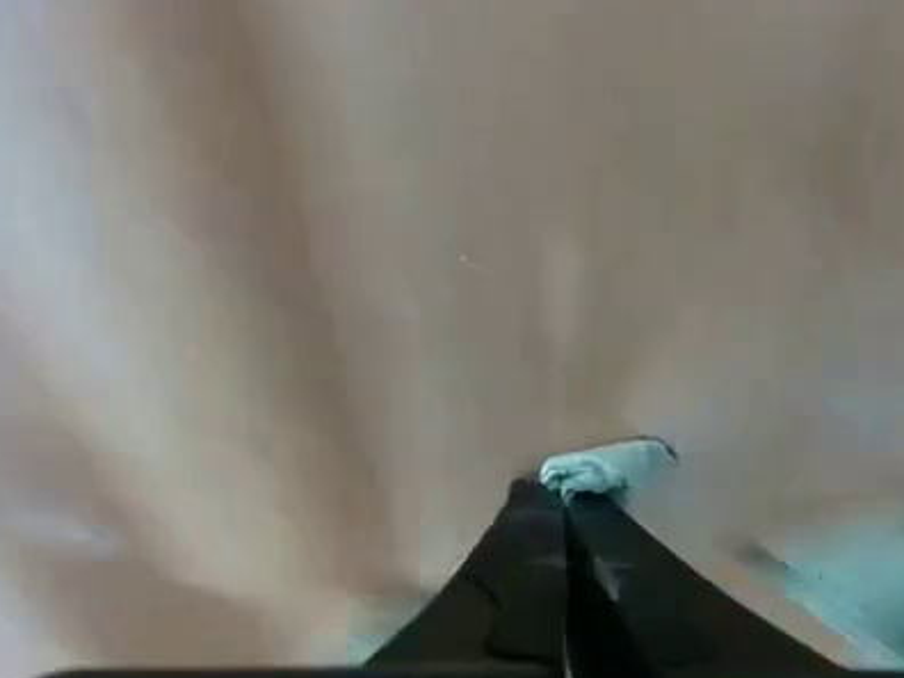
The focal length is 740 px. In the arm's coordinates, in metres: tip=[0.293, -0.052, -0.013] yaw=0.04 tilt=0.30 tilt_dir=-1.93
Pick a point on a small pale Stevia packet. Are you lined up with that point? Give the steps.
Small pale Stevia packet: at (603, 464)
Where the gripper would land: (567, 523)
Gap right in the picture ≈ 0.004 m
Gap up in the picture ≈ 0.018 m
Picture right, in the arm's axes = (cos(yaw), sin(yaw)) = (cos(0.04), sin(0.04)) = (0.999, 0.040)
Picture up, in the arm's axes = (-sin(yaw), cos(yaw)) = (-0.040, 0.999)
Move = gap right · picture right + gap up · picture up = 0.004 · (0.999, 0.040) + 0.018 · (-0.040, 0.999) = (0.003, 0.018) m
Target = tip + move = (0.293, -0.052) + (0.003, 0.018) = (0.296, -0.034) m
Distance to move = √(0.003² + 0.018²) = 0.018 m
Lined up (within 0.02 m)? 0.018 < 0.02, so yes
